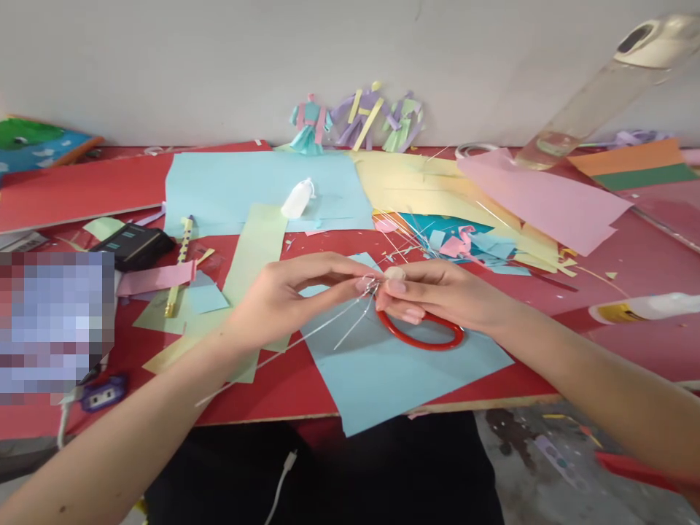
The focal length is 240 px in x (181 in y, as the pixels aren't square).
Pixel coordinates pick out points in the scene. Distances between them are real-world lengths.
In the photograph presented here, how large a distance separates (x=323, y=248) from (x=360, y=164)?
0.246m

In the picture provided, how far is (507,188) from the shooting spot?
447 millimetres

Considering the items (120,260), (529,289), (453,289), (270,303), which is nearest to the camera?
(270,303)

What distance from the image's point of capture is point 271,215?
1.090 feet

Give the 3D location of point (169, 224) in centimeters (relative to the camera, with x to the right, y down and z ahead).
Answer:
(-25.2, -7.2, 30.2)

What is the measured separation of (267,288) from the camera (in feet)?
0.519

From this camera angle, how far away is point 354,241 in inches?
12.87

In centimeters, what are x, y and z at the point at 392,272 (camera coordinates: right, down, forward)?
(3.4, 1.1, 19.5)

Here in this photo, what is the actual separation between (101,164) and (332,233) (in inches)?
16.05

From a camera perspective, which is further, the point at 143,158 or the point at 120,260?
the point at 143,158

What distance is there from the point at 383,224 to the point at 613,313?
10.95 inches

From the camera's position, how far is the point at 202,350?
0.160m

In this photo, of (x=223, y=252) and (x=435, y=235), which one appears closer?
(x=223, y=252)

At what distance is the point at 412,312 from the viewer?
0.192 metres

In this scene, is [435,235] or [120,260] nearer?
[120,260]

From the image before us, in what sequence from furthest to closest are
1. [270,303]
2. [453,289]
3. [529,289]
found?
[529,289], [453,289], [270,303]

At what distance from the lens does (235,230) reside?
30.7 cm

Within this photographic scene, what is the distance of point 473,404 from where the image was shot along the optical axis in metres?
0.227

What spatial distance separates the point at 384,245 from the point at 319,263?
17.7 cm

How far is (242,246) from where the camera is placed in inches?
11.67

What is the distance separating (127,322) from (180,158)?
34.1cm

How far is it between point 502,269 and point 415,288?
207mm

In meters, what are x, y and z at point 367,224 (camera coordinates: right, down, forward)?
(0.024, -0.073, 0.347)
